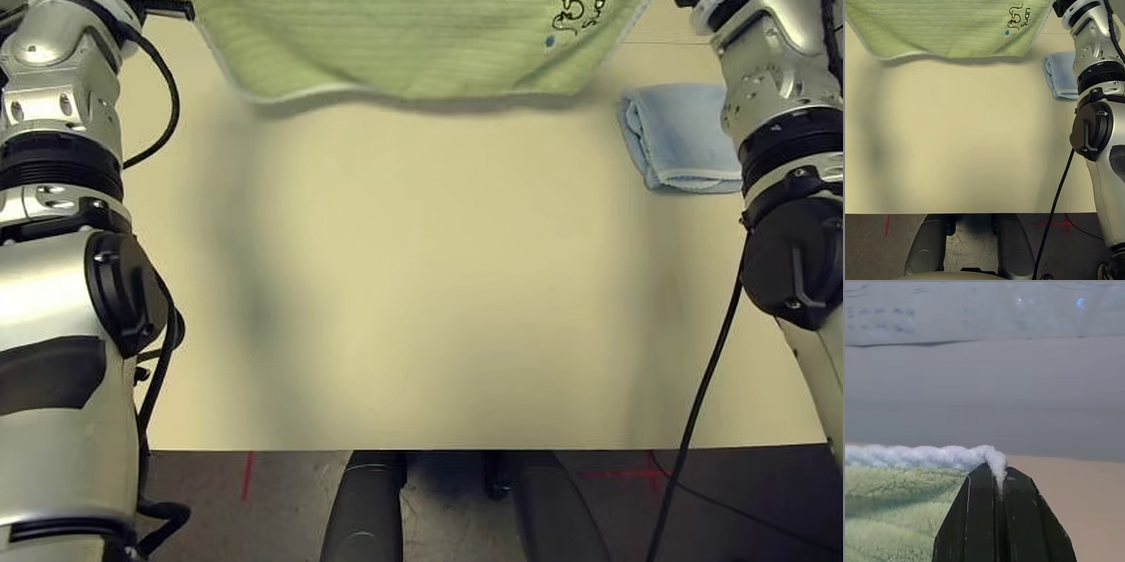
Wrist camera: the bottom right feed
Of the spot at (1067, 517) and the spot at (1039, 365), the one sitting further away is the spot at (1039, 365).
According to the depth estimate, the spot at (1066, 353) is 122 cm from the camera.
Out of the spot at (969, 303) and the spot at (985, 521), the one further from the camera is the spot at (969, 303).
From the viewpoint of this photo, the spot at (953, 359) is 132 cm away.
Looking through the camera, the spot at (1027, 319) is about 122 cm away.
